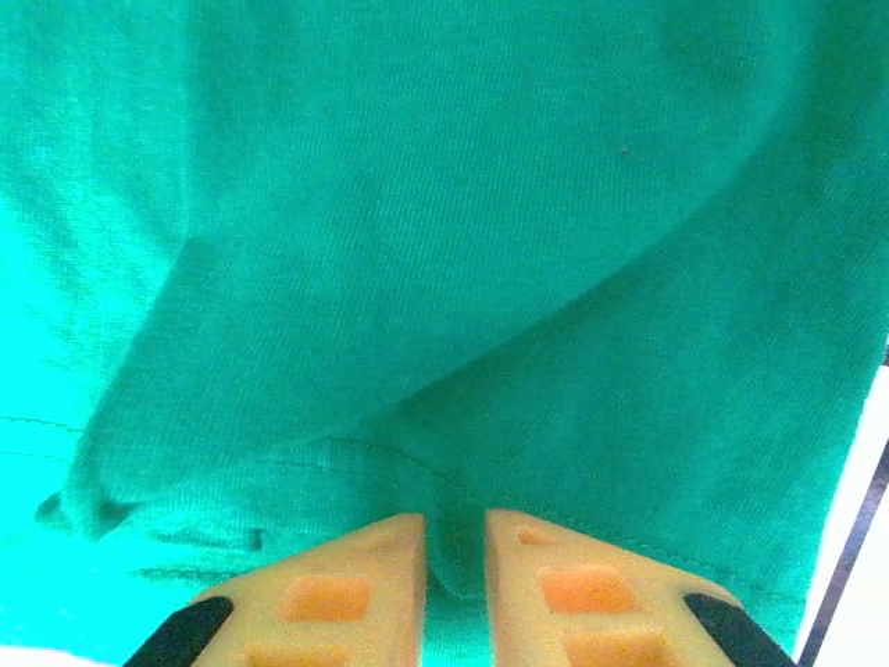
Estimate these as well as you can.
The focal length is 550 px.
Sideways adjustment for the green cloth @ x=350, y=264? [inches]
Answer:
left 0.7
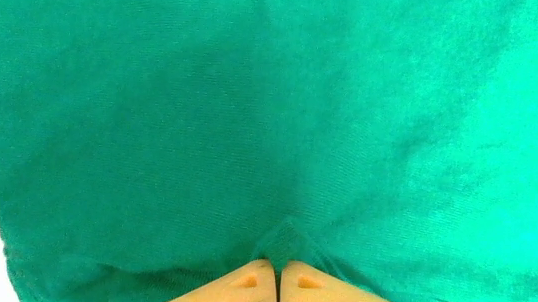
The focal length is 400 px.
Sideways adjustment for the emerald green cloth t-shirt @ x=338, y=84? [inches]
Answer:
right 0.8
